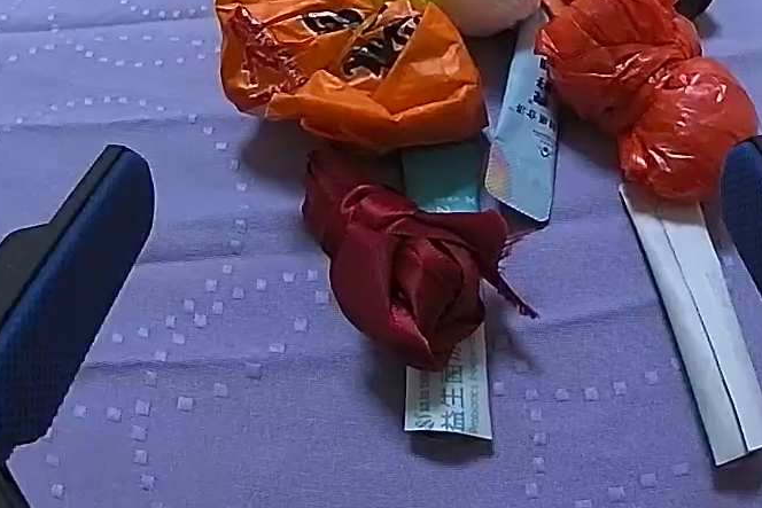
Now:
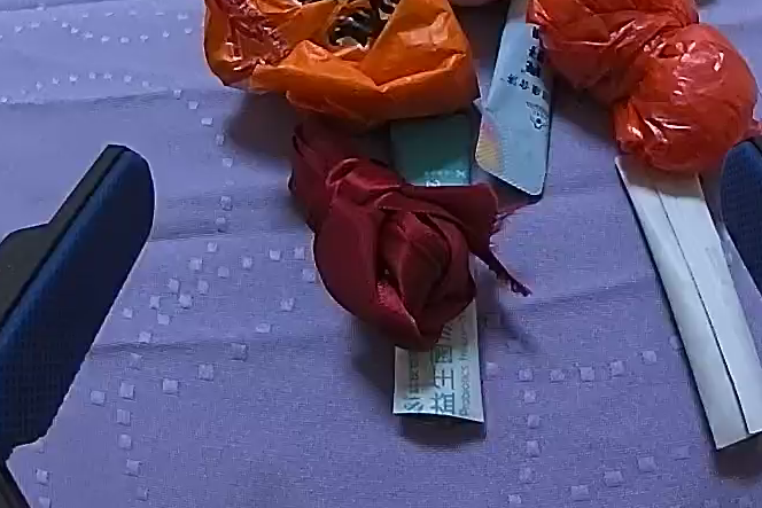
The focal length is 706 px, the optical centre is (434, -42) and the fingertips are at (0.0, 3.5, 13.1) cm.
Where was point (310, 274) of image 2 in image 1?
[324, 296]
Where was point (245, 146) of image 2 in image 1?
[259, 171]
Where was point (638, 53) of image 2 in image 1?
[643, 84]
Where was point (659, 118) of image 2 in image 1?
[663, 148]
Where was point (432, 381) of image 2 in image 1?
[442, 400]
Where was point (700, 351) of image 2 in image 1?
[700, 372]
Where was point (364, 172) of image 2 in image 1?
[377, 198]
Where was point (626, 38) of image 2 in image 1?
[631, 70]
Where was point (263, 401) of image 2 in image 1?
[277, 419]
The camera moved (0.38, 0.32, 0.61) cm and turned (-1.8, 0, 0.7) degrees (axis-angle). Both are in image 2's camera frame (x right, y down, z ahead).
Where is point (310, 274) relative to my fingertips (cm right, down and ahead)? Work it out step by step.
Same point in image 1: (324, 296)
Lens distortion: significant, but it mostly cancels in the depth
Without the rotation = (324, 296) rotated by (1.8, 0, -0.7) degrees = (330, 270)
Disparity in x = 330 - 310 = 20 px
Pixels from centre = 330 - 434 = -104 px
Depth = (focal length * move right - pixels from centre * move ahead) / disparity = (706 * 0.38 - (-104) * 0.61) / 20 = (268.28 - (-63.44)) / 20 = 331.72 / 20 = 16.6 cm
Right of the camera ~ -3.2 cm
Down from the camera ~ 8.1 cm
Offset = (right, down, depth) - fingertips = (-3.2, 8.1, 16.6) - (0.0, 3.5, 13.1) = (-3.2, 4.6, 3.5) cm
Would closing now pinch that exact spot? no
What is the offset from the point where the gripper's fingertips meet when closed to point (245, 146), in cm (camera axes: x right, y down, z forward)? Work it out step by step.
Same point in image 1: (259, 171)
Lens distortion: small
Without the rotation = (259, 171) rotated by (1.8, 0, -0.7) degrees = (263, 149)
Disparity in x = 263 - 245 = 18 px
Pixels from centre = 263 - 434 = -171 px
Depth = (focal length * move right - pixels from centre * move ahead) / disparity = (706 * 0.38 - (-171) * 0.61) / 18 = (268.28 - (-104.31)) / 18 = 372.59 / 18 = 20.7 cm
Right of the camera ~ -5.8 cm
Down from the camera ~ 5.8 cm
Offset = (right, down, depth) - fingertips = (-5.8, 5.8, 20.7) - (0.0, 3.5, 13.1) = (-5.8, 2.3, 7.6) cm
Would closing now pinch that exact spot? no
